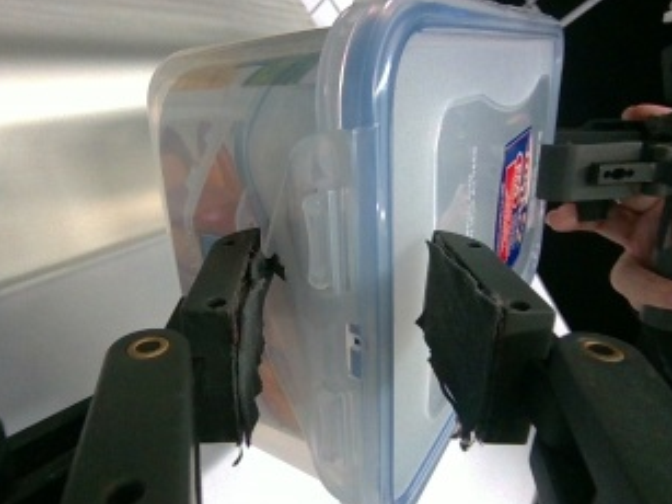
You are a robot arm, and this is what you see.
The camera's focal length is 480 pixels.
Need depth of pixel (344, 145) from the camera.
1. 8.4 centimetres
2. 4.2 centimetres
1
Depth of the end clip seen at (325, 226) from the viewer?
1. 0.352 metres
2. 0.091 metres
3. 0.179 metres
2
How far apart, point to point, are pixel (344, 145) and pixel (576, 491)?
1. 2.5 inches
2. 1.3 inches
1
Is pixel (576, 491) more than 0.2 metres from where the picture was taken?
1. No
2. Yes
1
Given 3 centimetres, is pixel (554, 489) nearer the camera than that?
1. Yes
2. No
2
